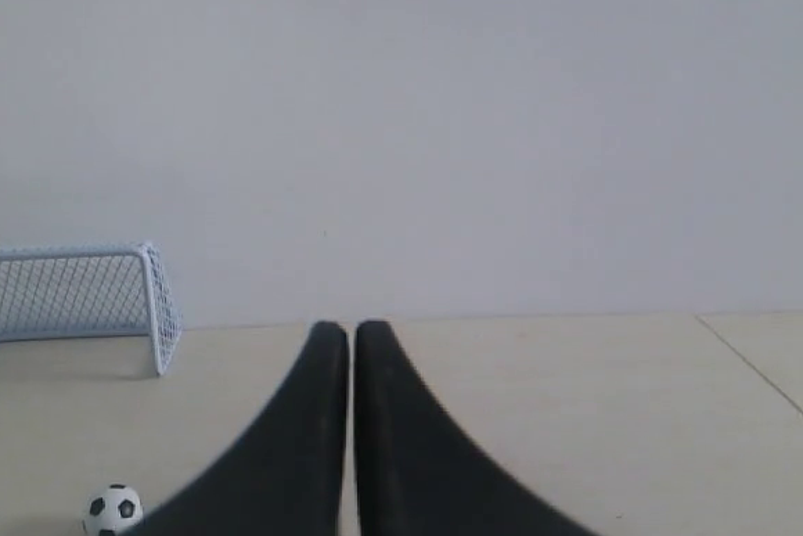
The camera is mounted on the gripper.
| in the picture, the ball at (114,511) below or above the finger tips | below |
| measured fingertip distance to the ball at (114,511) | 37.8 cm |
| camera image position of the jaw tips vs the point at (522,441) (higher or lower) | higher |
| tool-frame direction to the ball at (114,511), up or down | down |
